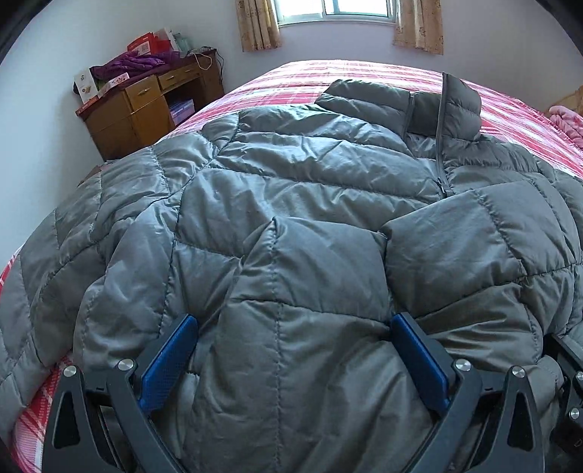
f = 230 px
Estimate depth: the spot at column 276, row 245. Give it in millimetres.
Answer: The spot at column 276, row 245 sits about 98 millimetres away.
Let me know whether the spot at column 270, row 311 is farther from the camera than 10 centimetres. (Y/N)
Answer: N
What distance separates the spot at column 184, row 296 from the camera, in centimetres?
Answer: It's about 10.4 centimetres away.
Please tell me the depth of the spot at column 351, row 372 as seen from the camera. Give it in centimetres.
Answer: The depth is 7.0 centimetres.
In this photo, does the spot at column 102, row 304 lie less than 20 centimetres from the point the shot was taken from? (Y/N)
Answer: Y
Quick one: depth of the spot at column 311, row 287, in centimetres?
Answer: Somewhere near 8.8 centimetres.
